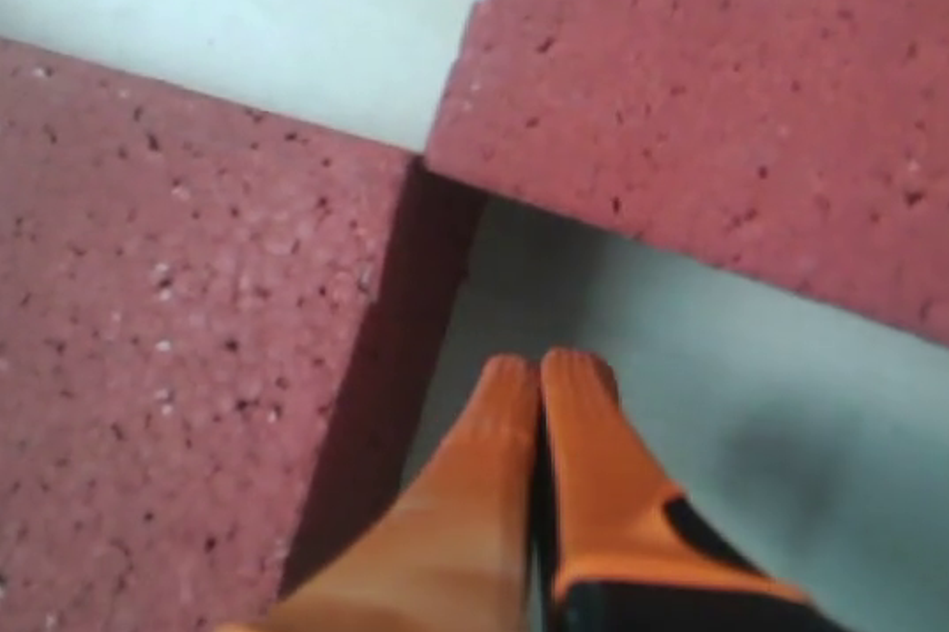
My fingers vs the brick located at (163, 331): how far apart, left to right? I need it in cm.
5.2 cm left.
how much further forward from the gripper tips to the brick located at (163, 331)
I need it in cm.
Approximately 0.6 cm.
